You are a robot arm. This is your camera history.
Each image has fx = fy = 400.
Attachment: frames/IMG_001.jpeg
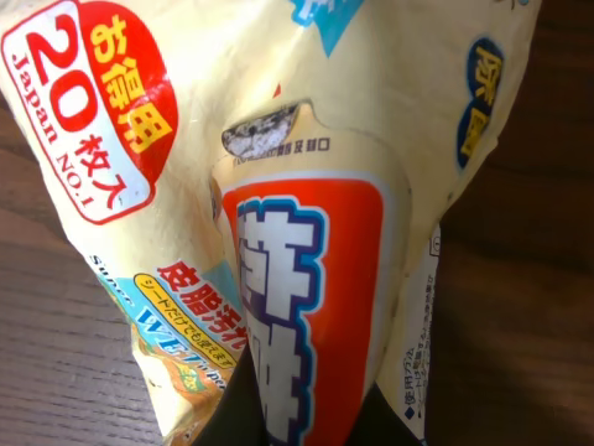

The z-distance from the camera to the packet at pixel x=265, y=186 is 60 mm.
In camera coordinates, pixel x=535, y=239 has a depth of 118 mm.
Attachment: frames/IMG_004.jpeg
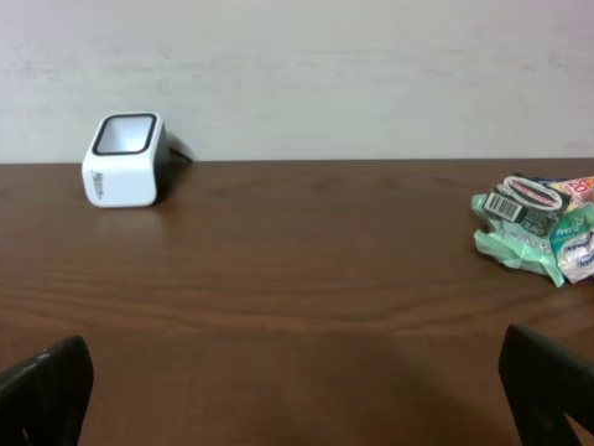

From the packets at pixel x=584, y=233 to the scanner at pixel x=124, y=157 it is 488 mm.
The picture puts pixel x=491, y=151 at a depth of 617 mm.
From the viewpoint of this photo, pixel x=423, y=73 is 556 mm away.
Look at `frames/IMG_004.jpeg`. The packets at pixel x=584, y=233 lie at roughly 369 mm from the camera.
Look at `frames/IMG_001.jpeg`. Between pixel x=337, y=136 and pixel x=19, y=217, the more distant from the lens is pixel x=19, y=217.
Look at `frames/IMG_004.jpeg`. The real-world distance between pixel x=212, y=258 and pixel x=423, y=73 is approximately 385 mm.
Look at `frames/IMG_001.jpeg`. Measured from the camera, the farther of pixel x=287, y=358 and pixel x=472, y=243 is pixel x=472, y=243.
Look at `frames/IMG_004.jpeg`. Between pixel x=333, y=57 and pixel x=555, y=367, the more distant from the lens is pixel x=333, y=57.
